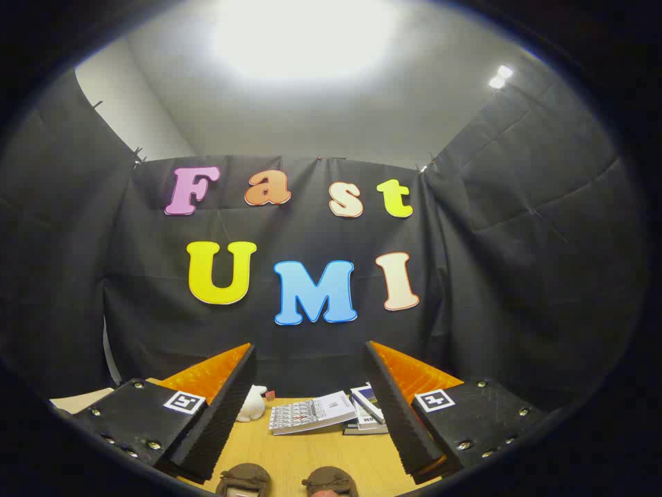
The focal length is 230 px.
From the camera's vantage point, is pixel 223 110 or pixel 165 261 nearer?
pixel 165 261

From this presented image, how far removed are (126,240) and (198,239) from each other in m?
0.42

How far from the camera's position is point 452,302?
884 millimetres

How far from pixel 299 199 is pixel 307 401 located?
0.97 m

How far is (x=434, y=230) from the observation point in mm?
1086

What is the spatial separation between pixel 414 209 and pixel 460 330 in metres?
0.75

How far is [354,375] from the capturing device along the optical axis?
0.82 m

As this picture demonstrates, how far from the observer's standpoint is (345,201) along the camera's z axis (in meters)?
1.11

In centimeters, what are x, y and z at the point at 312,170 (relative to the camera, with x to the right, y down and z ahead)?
(-9.5, -48.5, 115.2)

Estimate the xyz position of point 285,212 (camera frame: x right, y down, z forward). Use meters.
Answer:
(-0.211, -0.198, 1.044)

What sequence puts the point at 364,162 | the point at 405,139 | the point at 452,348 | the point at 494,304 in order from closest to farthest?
1. the point at 494,304
2. the point at 452,348
3. the point at 364,162
4. the point at 405,139

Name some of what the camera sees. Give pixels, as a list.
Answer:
- wooden table (305, 452)

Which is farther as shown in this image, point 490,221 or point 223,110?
point 223,110

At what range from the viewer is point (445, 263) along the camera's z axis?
3.335 feet

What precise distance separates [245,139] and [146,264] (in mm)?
1996

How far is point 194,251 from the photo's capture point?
88.2cm

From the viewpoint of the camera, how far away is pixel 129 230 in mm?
796

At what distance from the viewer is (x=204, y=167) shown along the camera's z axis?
1.02 metres
